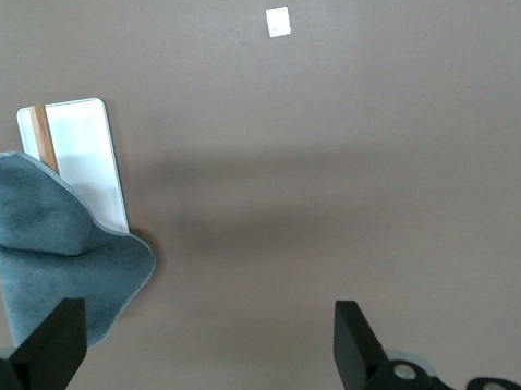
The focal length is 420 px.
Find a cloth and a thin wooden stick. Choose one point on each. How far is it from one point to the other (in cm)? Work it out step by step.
Cloth: pixel (50, 253), depth: about 40.2 cm
Thin wooden stick: pixel (40, 122), depth: about 39.9 cm
Gap in the image plane: about 12.5 cm
Depth gap = 40.2 - 39.9 = 0.3 cm
Distance = sqrt(gap in the image plane^2 + depth gap^2) = sqrt(12.5^2 + 0.3^2) = 12.5 cm
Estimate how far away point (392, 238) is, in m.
0.512
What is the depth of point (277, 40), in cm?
48.2
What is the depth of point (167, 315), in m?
0.542
